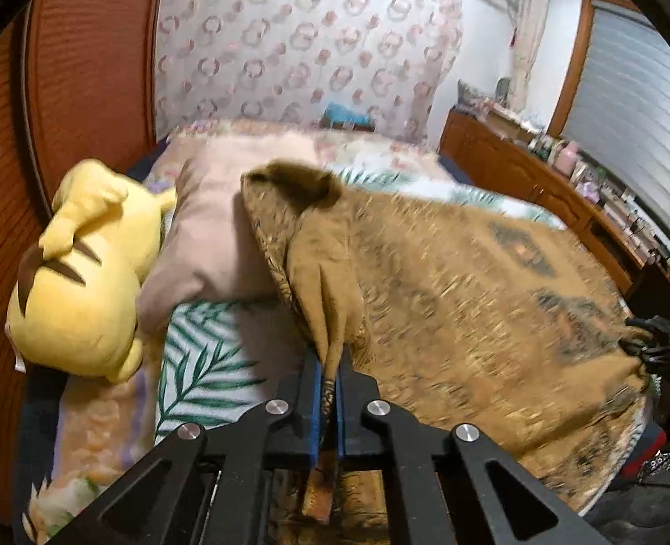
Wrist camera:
In terms of distance from the camera, does pixel (224, 452) exceed pixel (523, 453)? Reply YES or NO. Answer: NO
In terms of distance from the camera, does pixel (295, 122) exceed pixel (283, 431)? Reply YES or NO. Answer: YES
In terms of distance from the camera, does pixel (204, 367) exceed pixel (422, 122)? Reply YES or NO. Answer: NO
Find the real distance, not the image one, between pixel (224, 452) and pixel (204, 367). Measure in centimetres. Answer: approx 9.7 centimetres
How much distance separates the camera from pixel (459, 381) (centimetres)? Answer: 14.9 centimetres.
